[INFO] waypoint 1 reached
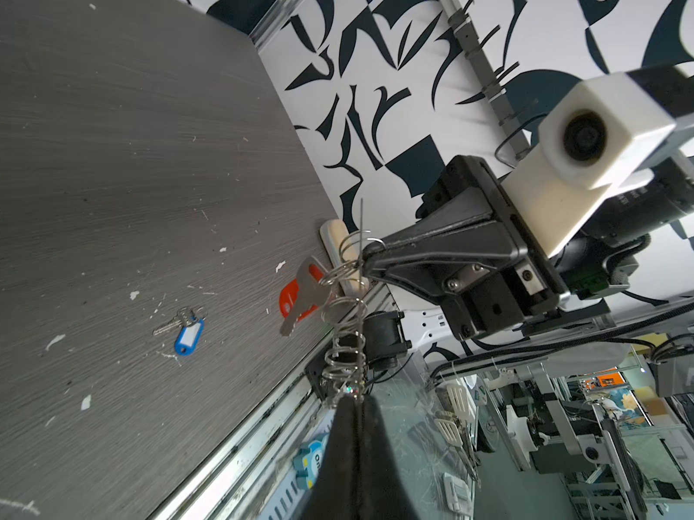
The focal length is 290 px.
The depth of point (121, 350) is thirty-one centimetres.
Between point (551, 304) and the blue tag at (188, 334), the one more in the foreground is point (551, 304).
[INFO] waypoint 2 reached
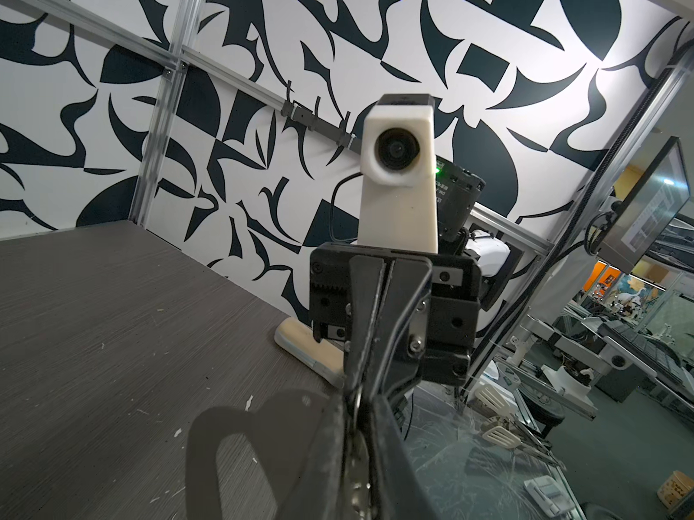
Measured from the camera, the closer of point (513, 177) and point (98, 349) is point (98, 349).
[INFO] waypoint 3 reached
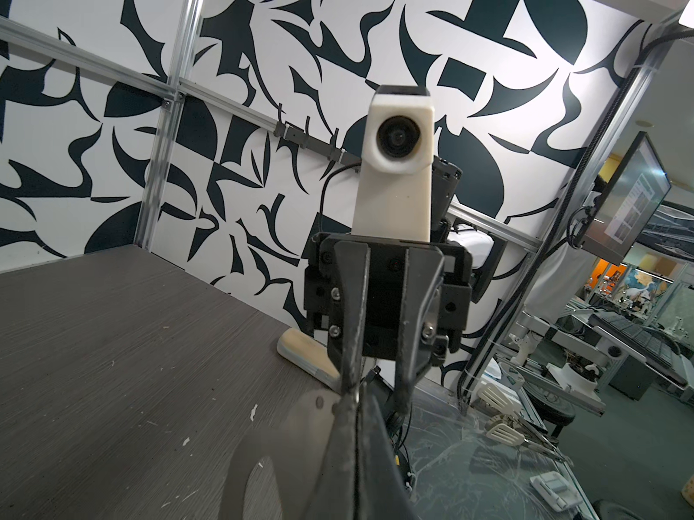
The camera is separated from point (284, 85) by seventy-four centimetres.
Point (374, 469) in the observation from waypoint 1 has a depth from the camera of seven centimetres.
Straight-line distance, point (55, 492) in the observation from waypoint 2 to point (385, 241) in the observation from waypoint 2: forty-three centimetres.
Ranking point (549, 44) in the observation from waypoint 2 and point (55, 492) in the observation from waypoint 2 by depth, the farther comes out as point (549, 44) in the observation from waypoint 2.
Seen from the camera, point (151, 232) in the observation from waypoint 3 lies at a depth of ninety centimetres.
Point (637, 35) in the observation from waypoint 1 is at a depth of fifty centimetres.
